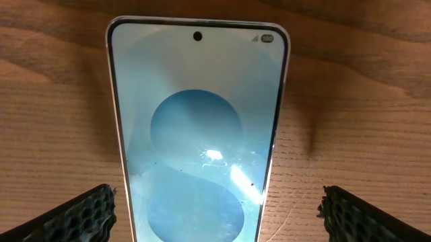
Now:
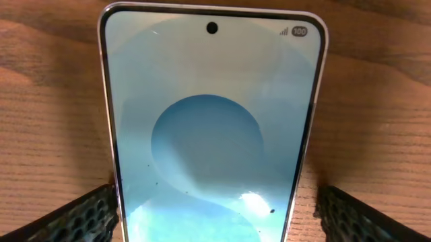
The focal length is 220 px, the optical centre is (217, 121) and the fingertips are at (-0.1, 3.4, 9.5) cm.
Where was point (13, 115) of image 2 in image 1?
[34, 108]
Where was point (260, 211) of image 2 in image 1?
[242, 185]
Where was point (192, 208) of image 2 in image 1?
[185, 183]
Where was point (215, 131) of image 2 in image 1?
[203, 119]
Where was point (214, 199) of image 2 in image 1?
[203, 175]
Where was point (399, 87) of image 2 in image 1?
[353, 81]
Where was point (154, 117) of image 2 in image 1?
[153, 109]
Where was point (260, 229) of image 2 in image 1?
[243, 200]
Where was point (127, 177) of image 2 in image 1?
[131, 158]
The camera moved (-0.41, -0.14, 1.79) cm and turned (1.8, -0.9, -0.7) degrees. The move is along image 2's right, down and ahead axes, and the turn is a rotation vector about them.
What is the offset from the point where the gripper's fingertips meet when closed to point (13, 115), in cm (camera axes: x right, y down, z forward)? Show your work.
In image 1: (34, 108)
Lens distortion: small
With the camera's turn undone = (34, 108) rotated by (-1.8, 0.9, 0.7) degrees = (40, 113)
Disparity in x = 40 - 13 = 27 px
Pixels from centre = 40 - 217 = -177 px
Depth = (focal length · move right - pixels from centre · move ahead) / disparity = (220 · (-0.41) - (-177) · 1.79) / 27 = (-90.2 - (-316.83)) / 27 = 226.63 / 27 = 8.4 cm
Right of the camera = (x - centre x) · depth / focal length = (13 - 217) · 8.4 / 220 = -7.8 cm
Down from the camera = (y - centre y) · depth / focal length = (115 - 121) · 8.4 / 220 = -0.2 cm
Offset = (right, down, depth) - fingertips = (-7.8, -0.2, 8.4) - (-0.1, 3.4, 9.5) = (-7.7, -3.6, -1.1) cm
If I closed now, would that point be between the fingertips? no
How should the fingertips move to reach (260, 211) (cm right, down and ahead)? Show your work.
In image 1: (242, 185)
Lens distortion: small
With the camera's turn undone = (242, 185) rotated by (-1.8, 0.9, 0.7) degrees = (245, 193)
Disparity in y = 193 - 211 = -18 px
Pixels from centre = 193 - 121 = 72 px
Depth = (focal length · move down - pixels from centre · move ahead) / disparity = (220 · (-0.14) - 72 · 1.79) / (-18) = (-30.8 - 128.88) / (-18) = -159.68 / (-18) = 8.9 cm
Right of the camera = (x - centre x) · depth / focal length = (260 - 217) · 8.9 / 220 = 1.7 cm
Down from the camera = (y - centre y) · depth / focal length = (211 - 121) · 8.9 / 220 = 3.6 cm
Offset = (right, down, depth) - fingertips = (1.7, 3.6, 8.9) - (-0.1, 3.4, 9.5) = (1.8, 0.2, -0.6) cm
If I closed now, would that point be between the fingertips? yes
